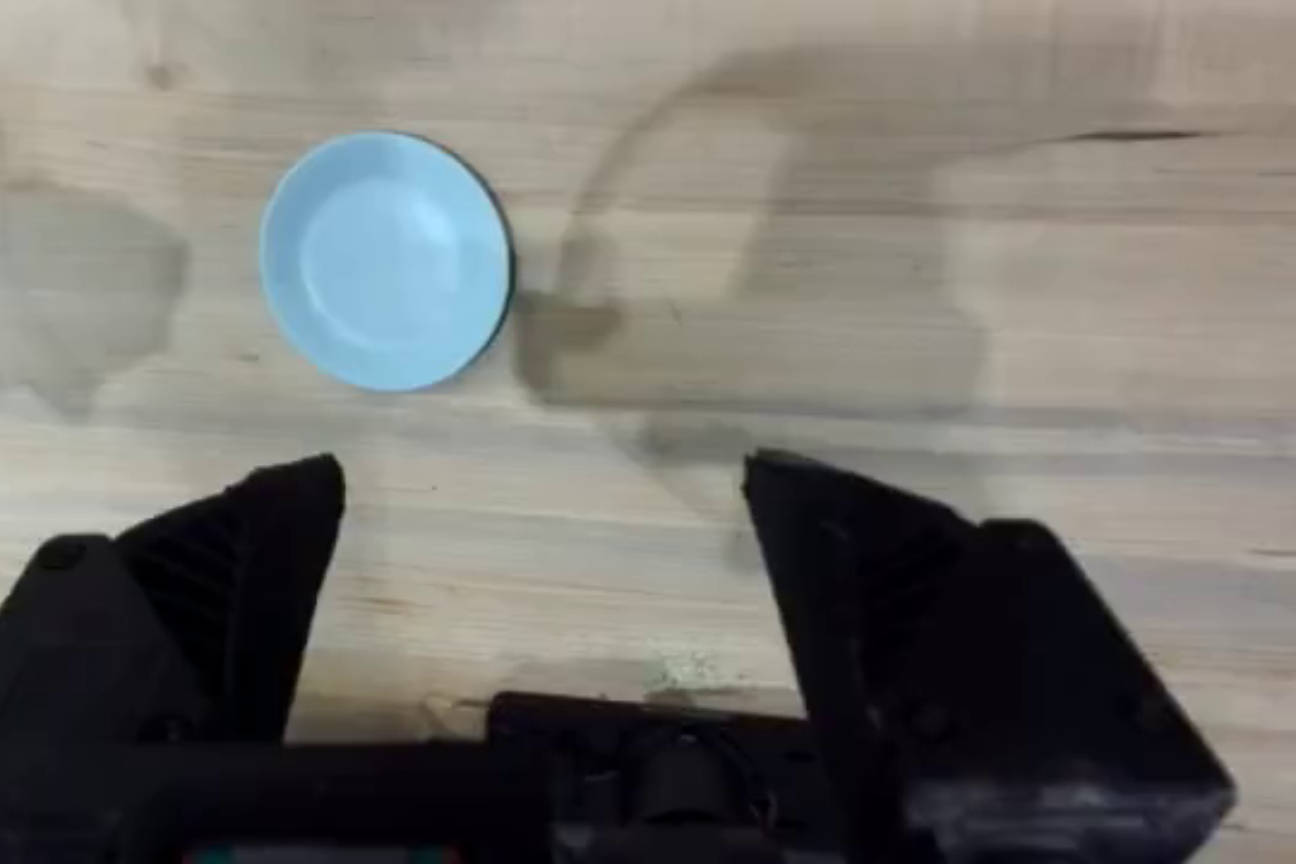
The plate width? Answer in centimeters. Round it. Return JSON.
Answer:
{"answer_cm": 11}
